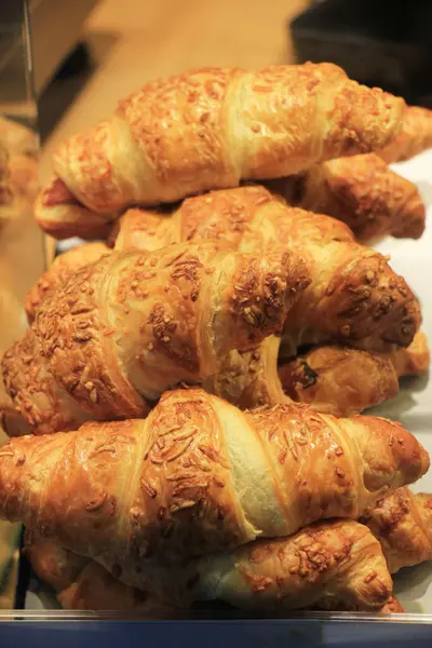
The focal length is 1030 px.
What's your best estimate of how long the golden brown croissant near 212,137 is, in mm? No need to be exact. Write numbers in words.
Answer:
One hundred sixty millimetres.
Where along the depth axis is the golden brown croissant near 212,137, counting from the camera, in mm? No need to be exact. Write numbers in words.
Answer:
Four hundred thirty-seven millimetres.
